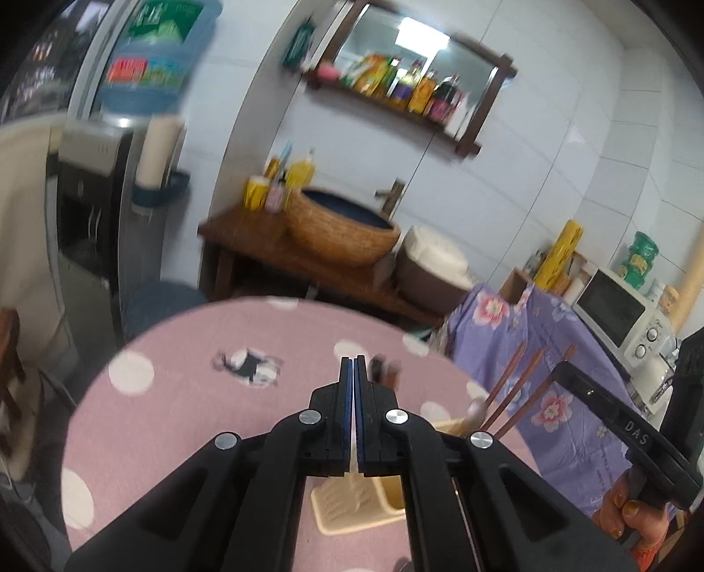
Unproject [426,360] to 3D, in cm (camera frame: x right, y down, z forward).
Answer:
(16.3, 14.5, 57.4)

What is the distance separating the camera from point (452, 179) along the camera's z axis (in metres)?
1.024

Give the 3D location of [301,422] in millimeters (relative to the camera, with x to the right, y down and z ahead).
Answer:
(-15, 38, 73)

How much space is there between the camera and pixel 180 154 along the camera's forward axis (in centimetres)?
61.3

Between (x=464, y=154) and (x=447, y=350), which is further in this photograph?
(x=464, y=154)

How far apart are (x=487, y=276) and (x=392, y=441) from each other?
4.458 ft

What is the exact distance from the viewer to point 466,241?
3.810 feet

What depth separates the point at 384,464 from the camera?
63 mm

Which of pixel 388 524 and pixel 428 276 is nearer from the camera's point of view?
pixel 388 524

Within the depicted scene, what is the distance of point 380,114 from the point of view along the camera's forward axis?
901mm

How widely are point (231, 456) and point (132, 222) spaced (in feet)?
2.524

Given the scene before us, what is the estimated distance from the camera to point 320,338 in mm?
494

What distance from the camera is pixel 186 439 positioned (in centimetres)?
23.6

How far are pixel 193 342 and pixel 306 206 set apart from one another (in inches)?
19.40

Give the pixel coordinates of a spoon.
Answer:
(475, 412)

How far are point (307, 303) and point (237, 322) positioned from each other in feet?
0.569

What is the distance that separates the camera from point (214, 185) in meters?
0.670

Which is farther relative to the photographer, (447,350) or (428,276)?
(447,350)
